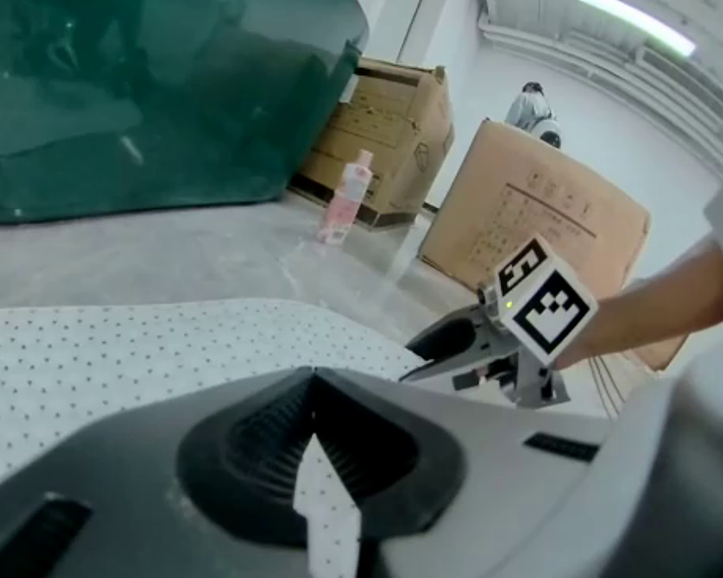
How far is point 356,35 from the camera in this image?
14.36 inches

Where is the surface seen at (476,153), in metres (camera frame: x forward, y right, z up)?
(0.552, 0.318, 0.344)

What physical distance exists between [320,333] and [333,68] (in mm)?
553

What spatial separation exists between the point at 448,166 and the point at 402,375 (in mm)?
3090

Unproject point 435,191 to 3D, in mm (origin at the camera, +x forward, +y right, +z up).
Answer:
(2853, 974, 1209)

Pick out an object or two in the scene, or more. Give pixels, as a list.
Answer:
- mat [49,367]

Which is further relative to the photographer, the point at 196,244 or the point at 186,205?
the point at 186,205

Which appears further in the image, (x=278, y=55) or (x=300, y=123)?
(x=300, y=123)

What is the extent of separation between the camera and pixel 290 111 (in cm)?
38.3

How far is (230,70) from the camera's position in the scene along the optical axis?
0.713 ft

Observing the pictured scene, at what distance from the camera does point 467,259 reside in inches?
25.77

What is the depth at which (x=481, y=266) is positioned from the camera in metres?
0.645

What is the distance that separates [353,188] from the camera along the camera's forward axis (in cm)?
44.8

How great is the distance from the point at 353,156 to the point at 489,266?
518 mm

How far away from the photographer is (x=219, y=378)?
16.6cm

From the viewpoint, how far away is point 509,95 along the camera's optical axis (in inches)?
83.27

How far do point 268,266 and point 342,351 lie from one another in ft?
0.565

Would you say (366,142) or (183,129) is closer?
(183,129)
